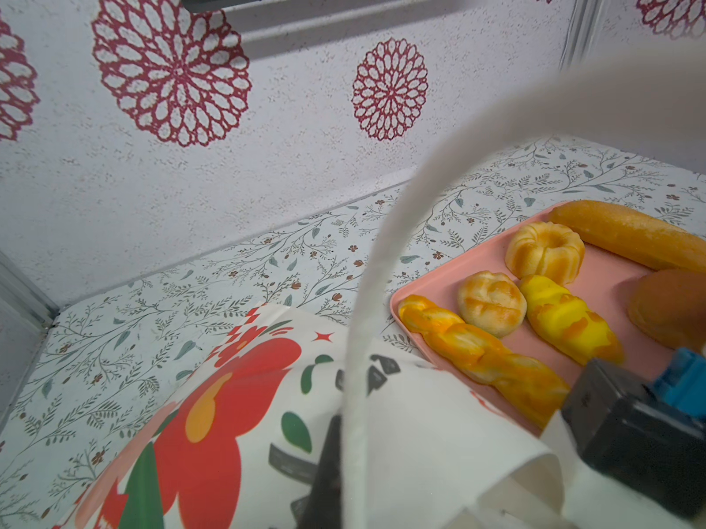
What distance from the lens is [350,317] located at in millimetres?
411

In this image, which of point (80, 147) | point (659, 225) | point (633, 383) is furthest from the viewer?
point (80, 147)

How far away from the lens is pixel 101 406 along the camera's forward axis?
366 mm

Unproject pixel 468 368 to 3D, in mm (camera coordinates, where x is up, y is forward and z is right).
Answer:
(-103, 316, 122)

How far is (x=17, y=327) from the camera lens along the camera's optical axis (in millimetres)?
484

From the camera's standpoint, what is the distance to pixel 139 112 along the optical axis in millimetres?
456

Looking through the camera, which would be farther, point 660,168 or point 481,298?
point 660,168

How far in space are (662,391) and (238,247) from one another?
0.580m

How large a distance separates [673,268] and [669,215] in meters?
0.174

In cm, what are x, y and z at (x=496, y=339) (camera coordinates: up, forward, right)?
(-7.5, 31.7, 15.2)

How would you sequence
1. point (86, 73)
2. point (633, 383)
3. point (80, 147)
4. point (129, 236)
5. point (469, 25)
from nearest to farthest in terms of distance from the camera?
point (633, 383)
point (86, 73)
point (80, 147)
point (129, 236)
point (469, 25)

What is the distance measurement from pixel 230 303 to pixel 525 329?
1.353ft

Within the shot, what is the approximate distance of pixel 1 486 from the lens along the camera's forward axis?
31.3cm

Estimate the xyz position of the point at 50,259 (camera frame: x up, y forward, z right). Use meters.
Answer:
(0.008, 0.514, -0.529)

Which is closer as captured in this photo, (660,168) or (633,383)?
(633,383)

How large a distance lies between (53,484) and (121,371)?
0.402 feet

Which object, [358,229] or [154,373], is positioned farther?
[358,229]

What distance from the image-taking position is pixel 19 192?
450mm

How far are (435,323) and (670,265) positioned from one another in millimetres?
289

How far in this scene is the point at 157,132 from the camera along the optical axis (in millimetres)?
479

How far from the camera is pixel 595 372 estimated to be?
0.336 feet

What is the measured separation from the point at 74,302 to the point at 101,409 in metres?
0.318

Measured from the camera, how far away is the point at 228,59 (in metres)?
0.466
